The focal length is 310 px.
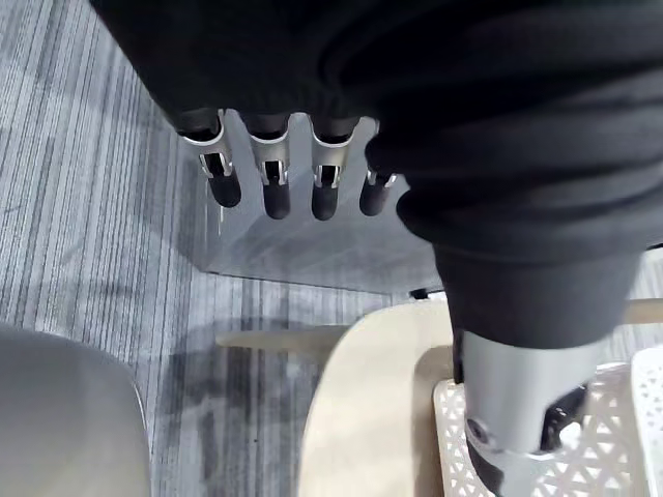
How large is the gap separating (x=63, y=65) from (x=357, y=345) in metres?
0.745

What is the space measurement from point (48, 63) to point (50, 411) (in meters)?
0.729

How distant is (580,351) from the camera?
6.6 cm

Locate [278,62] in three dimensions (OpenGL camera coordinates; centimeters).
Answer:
(-1.2, 3.8, -6.0)

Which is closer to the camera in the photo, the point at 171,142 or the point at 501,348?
the point at 501,348

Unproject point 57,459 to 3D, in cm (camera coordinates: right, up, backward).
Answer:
(-10.9, -7.7, -12.0)

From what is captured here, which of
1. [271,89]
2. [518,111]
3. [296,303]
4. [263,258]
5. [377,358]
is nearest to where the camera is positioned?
[518,111]

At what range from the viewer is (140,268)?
568 millimetres

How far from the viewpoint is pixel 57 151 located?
54.2 centimetres

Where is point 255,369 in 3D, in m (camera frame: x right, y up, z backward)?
(-0.170, -0.223, -0.633)

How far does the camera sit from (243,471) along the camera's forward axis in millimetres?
582

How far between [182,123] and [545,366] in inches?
4.47

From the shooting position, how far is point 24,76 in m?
0.538

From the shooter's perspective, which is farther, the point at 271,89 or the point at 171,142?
the point at 171,142

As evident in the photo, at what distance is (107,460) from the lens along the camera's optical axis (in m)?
0.131

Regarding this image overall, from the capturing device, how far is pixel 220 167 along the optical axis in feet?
0.425

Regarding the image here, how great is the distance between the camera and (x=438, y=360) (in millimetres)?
292

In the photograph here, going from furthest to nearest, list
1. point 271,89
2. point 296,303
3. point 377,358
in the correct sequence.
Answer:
point 296,303 → point 377,358 → point 271,89

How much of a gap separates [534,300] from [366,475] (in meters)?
0.248

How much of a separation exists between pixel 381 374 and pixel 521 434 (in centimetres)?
19.8

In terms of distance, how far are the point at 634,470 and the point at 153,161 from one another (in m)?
0.757

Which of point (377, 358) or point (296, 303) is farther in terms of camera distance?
point (296, 303)

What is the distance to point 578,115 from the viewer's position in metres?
0.042
